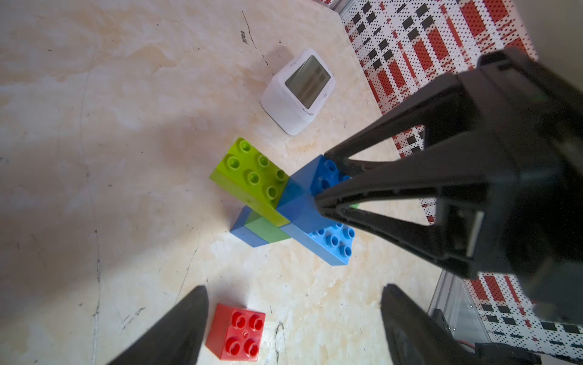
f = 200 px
Q: Where along the depth axis is the spot at pixel (235, 84), counting from the camera? Reply in plain English.
A: The picture puts the spot at pixel (235, 84) at a depth of 28.1 cm.
Q: Camera-to-spot at pixel (485, 168) range? Reply in plain English.
A: In camera coordinates, the spot at pixel (485, 168) has a depth of 6.4 cm.
Q: Check whether the distance from the camera to the spot at pixel (167, 42) exceeds 46 cm. (Y/N)
A: N
Q: Could you estimate how far the spot at pixel (451, 222) is from the camera? Reply in plain English.
A: In this image, the depth of the spot at pixel (451, 222) is roughly 8.9 cm.
Q: Tell me the distance between the camera and the spot at pixel (246, 255). Reply in plain English.
A: The depth of the spot at pixel (246, 255) is 22.2 cm.
Q: what depth is the spot at pixel (444, 126) at
Reply in plain English.
A: Measured from the camera, the spot at pixel (444, 126) is 10.6 cm away.
